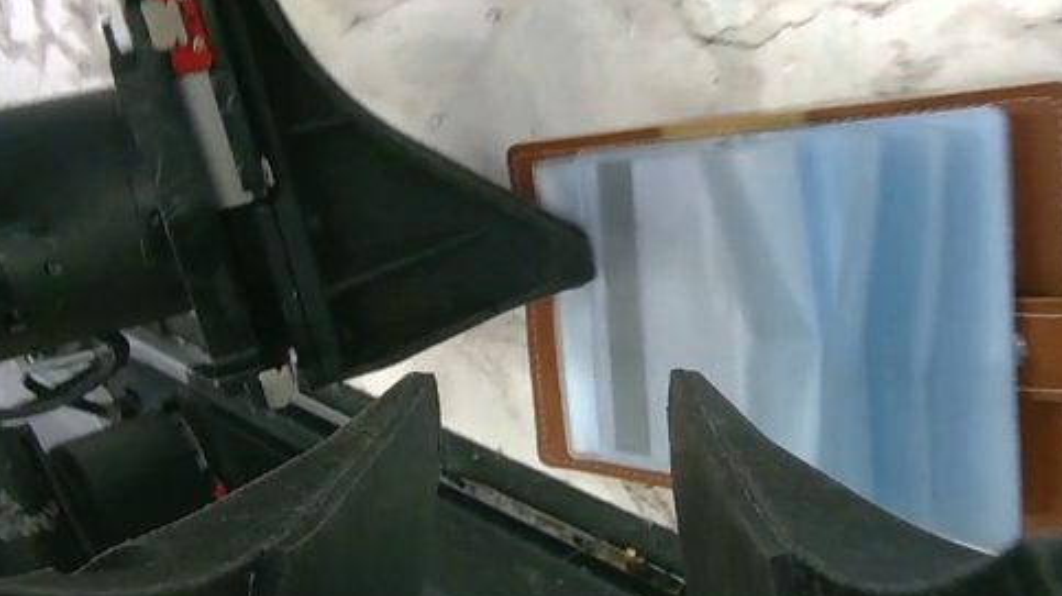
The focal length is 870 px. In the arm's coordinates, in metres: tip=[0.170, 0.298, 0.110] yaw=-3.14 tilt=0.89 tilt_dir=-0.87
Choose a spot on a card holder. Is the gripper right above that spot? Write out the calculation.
Card holder: pixel (871, 273)
Going straight down, the gripper lands at: (768, 297)
Offset right in the image ≈ 0.025 m
Offset up in the image ≈ 0.009 m
Image right, in the arm's axes = (cos(yaw), sin(yaw)) = (cos(-3.14), sin(-3.14)) = (-1.000, -0.002)
Image up, in the arm's axes = (-sin(yaw), cos(yaw)) = (0.002, -1.000)
Move = offset right × image right + offset up × image up = 0.025 × (-1.000, -0.002) + 0.009 × (0.002, -1.000) = (-0.025, -0.009) m
Target = tip + move = (0.170, 0.298) + (-0.025, -0.009) = (0.145, 0.289) m
Length of the move = √((-0.025)² + (-0.009)²) = 0.027 m
Lined up (within 0.02 m)? 0.027 ≥ 0.02, so no
